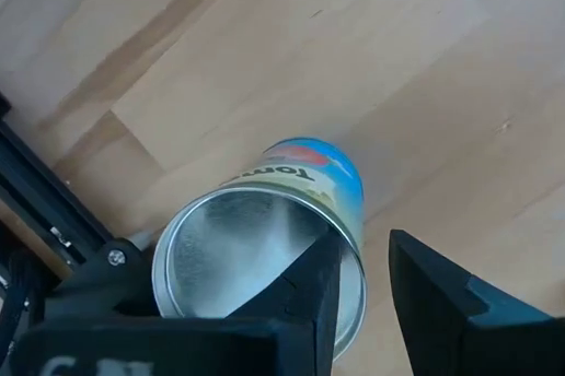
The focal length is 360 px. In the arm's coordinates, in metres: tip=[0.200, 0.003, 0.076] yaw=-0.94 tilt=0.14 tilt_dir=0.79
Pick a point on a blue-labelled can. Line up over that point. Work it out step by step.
Blue-labelled can: pixel (260, 256)
Going straight down, the gripper lands at: (357, 234)
Error right in the image ≈ -0.036 m
Error up in the image ≈ -0.014 m
Image right, in the arm's axes = (cos(yaw), sin(yaw)) = (cos(-0.94), sin(-0.94)) = (0.590, -0.808)
Image up, in the arm's axes = (-sin(yaw), cos(yaw)) = (0.808, 0.590)
Move = error right × image right + error up × image up = -0.036 × (0.590, -0.808) + (-0.014) × (0.808, 0.590) = (-0.033, 0.021) m
Goal = tip + move = (0.200, 0.003) + (-0.033, 0.021) = (0.167, 0.024) m
Distance to move = √((-0.033)² + 0.021²) = 0.039 m
Lined up before the move (within 0.02 m)? 0.039 ≥ 0.02, so no
